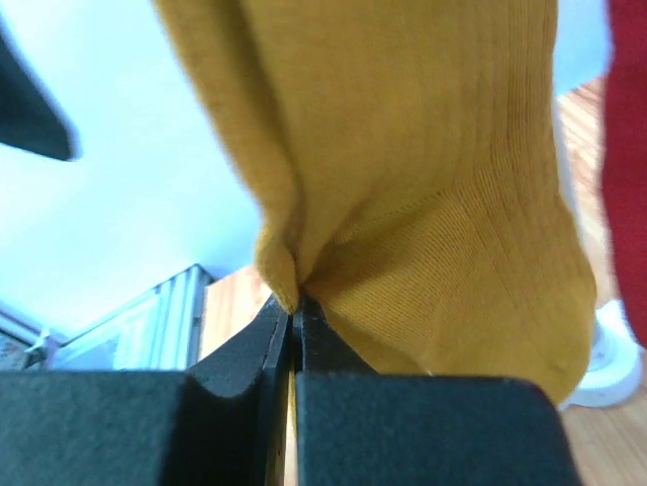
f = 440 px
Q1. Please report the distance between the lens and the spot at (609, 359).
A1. 258 millimetres

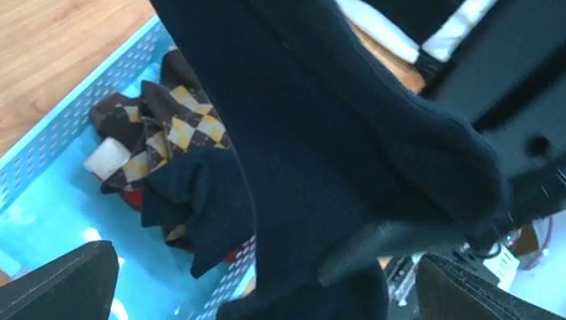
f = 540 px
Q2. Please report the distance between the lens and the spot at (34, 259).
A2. 448 millimetres

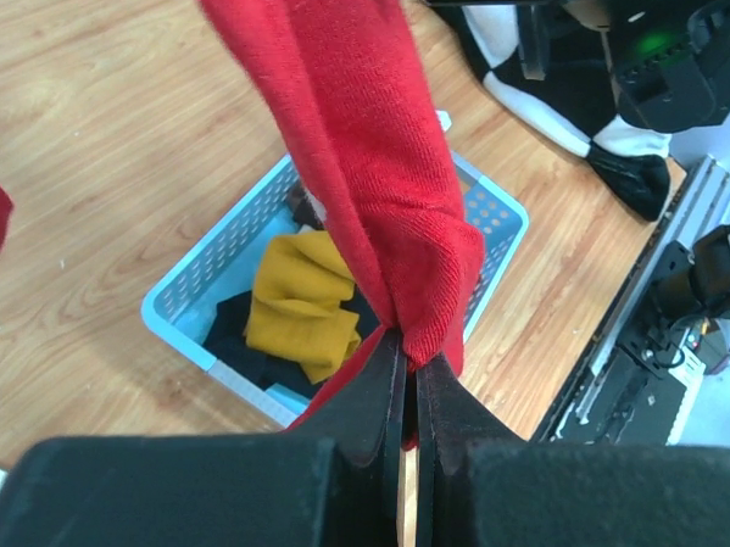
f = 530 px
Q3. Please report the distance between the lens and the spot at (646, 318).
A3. 598 millimetres

